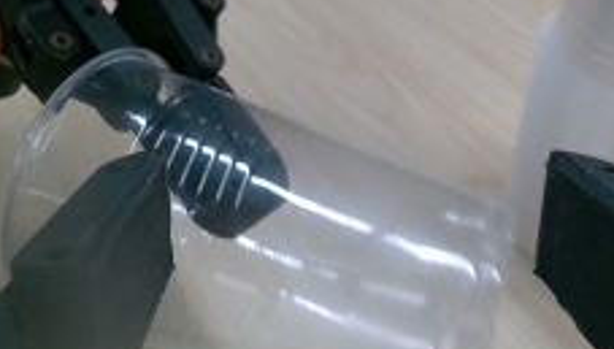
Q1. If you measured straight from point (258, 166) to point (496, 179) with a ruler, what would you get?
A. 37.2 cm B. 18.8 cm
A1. B

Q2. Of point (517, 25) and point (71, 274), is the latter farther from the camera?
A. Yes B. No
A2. B

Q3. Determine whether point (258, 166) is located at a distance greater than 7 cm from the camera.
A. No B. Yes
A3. B

